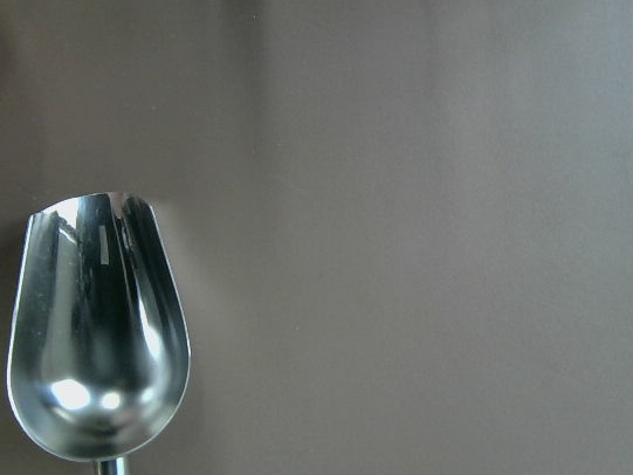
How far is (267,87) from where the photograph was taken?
1.083ft

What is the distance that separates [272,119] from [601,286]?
0.233 meters

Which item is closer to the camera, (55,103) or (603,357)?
(55,103)

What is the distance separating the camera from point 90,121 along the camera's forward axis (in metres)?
0.322

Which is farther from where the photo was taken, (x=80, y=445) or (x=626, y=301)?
(x=626, y=301)

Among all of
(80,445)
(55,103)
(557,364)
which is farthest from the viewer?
(557,364)

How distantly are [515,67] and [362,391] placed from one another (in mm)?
224

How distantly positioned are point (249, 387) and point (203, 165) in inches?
5.46

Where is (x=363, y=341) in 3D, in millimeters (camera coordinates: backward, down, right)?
(-336, 64, 29)

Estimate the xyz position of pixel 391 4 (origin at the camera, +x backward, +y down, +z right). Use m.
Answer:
(-0.335, -0.145, 0.046)

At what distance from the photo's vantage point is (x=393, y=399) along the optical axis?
0.337 metres

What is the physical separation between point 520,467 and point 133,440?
23.6 cm

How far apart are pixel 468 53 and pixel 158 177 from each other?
0.207 m

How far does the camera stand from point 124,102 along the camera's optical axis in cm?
32.4

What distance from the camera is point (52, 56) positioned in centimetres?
32.0

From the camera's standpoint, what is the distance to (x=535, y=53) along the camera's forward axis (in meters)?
0.342

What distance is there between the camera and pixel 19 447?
1.052ft

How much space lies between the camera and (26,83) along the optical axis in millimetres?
319

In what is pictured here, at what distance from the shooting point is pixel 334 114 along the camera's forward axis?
1.093ft

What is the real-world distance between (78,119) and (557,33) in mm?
301

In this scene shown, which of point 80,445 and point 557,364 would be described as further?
point 557,364

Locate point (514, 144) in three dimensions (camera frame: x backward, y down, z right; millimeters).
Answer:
(-342, -59, 124)

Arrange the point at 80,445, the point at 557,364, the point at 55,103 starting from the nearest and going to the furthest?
1. the point at 80,445
2. the point at 55,103
3. the point at 557,364
